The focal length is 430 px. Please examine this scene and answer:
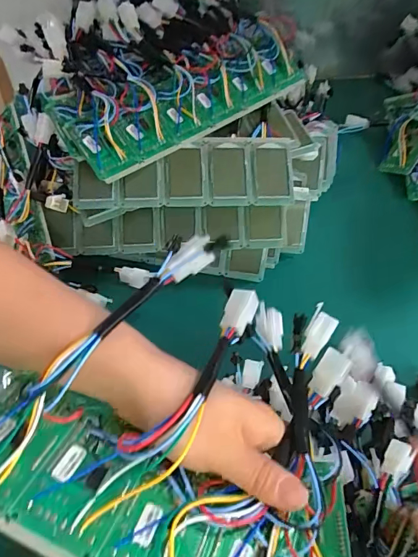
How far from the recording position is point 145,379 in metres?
0.25

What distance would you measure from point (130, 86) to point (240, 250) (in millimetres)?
225

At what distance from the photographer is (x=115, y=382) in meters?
0.25

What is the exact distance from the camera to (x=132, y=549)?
21.6 cm

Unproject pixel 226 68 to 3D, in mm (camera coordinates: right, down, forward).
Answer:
(21, -252, 516)

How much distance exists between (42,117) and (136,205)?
14.2 centimetres

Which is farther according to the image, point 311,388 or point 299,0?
point 299,0

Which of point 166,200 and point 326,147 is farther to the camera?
point 326,147

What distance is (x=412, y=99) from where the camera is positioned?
2.038ft

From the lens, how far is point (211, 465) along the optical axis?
9.52 inches

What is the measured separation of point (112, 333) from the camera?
255 millimetres

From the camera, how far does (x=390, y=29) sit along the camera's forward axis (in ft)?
2.32

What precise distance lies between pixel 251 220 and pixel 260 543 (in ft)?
1.09

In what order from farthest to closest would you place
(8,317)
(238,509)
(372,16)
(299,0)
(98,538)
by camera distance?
(299,0), (372,16), (8,317), (238,509), (98,538)

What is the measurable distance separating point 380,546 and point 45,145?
1.583 ft

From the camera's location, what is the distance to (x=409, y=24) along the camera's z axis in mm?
628

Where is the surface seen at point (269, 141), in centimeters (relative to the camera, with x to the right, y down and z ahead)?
(7.0, -15.8, 49.6)

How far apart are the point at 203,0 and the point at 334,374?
0.51m

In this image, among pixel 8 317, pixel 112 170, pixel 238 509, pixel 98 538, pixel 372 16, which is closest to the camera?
pixel 98 538

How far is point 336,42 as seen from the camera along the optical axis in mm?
742

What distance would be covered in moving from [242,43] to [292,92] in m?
0.12

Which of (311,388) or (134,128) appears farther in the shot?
(134,128)

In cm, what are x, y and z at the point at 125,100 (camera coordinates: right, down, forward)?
(-9.3, -19.8, 47.8)
